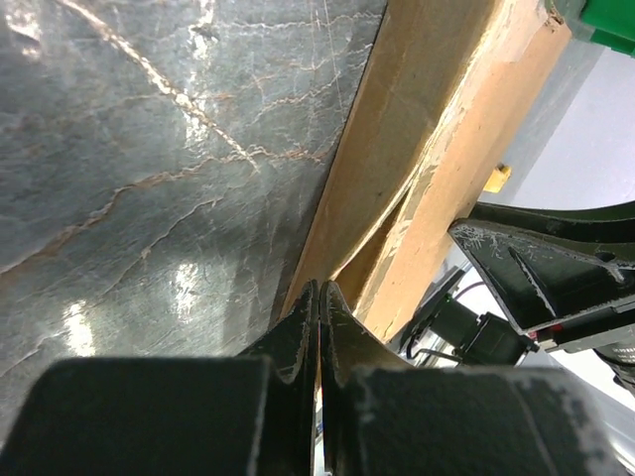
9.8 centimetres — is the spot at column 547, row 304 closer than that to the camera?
no
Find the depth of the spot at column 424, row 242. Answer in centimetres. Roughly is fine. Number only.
20
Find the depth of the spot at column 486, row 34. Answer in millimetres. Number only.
108
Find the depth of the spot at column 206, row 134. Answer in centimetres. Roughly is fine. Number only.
9
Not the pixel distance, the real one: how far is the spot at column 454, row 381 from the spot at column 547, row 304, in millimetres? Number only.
233
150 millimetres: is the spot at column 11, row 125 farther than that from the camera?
no
